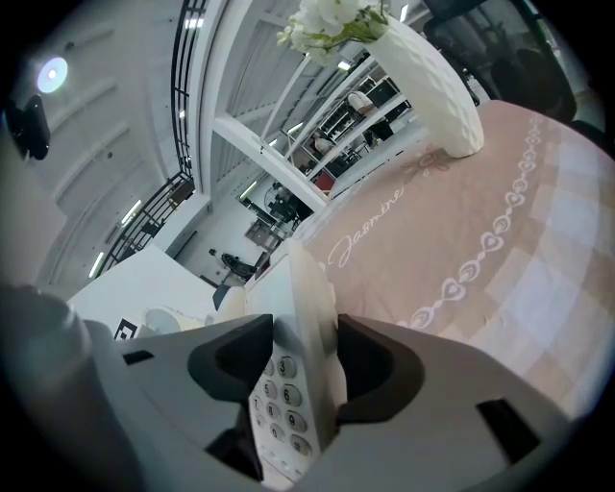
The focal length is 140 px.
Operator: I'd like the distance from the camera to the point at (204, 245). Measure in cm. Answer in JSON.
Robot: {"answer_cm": 396}
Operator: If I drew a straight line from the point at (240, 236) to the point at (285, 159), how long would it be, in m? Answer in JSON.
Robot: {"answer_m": 3.52}
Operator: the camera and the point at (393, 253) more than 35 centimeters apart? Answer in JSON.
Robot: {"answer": false}
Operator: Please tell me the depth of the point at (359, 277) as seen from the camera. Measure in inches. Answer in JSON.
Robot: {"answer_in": 7}
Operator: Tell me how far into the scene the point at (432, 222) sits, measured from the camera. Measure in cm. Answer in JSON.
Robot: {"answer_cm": 12}
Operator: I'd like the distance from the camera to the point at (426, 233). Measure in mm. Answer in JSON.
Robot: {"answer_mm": 124}
